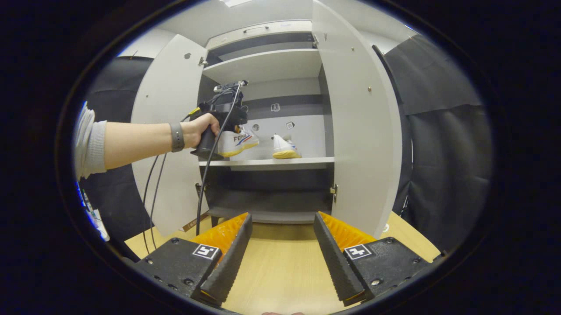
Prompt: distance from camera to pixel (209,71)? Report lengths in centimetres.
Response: 43.7 centimetres

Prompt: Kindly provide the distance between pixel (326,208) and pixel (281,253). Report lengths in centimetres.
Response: 23.1 centimetres

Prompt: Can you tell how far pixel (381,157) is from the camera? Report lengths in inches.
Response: 5.6 inches

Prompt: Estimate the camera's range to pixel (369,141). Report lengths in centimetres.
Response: 17.3 centimetres

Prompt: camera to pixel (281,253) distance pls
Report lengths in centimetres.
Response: 36.5 centimetres

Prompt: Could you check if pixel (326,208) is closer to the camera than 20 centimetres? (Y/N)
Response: N

